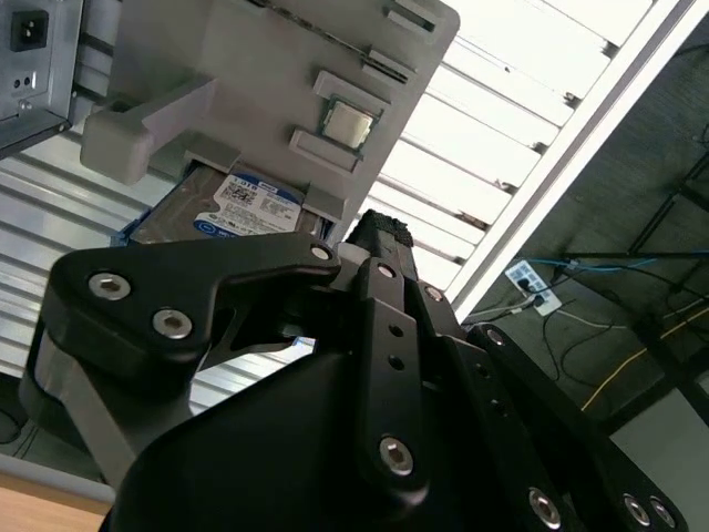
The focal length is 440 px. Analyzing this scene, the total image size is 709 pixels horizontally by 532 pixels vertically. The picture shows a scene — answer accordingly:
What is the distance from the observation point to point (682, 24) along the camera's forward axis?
0.993ft

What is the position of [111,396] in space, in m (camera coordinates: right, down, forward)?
(-0.037, 0.020, 0.067)

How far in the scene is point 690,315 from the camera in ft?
4.678

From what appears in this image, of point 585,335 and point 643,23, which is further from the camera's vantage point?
point 585,335

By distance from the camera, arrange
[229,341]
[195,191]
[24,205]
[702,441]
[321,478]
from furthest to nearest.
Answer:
[702,441], [24,205], [195,191], [229,341], [321,478]

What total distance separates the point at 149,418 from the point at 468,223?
0.358 m

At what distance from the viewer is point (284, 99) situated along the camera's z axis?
333 mm

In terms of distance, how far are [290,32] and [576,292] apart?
134.0 cm

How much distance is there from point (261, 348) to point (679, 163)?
1447 millimetres

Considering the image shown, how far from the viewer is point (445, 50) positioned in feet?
1.024

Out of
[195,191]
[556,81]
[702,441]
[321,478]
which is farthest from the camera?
[702,441]

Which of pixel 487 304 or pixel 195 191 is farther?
pixel 487 304

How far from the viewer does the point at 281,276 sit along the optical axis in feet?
0.327

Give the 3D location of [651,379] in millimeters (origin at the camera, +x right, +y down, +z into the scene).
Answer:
(1113, 430, 1615)

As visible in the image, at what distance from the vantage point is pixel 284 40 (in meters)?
0.312

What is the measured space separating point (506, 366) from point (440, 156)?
0.280 m

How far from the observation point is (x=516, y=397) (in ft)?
0.343

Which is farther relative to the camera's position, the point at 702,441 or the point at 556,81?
the point at 702,441

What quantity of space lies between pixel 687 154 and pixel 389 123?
4.020 feet

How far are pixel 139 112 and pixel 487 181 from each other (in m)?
0.268

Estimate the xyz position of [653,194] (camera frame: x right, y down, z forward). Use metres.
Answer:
(0.856, -0.198, 1.238)

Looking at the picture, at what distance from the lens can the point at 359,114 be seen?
32.6cm

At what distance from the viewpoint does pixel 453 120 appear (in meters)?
0.345
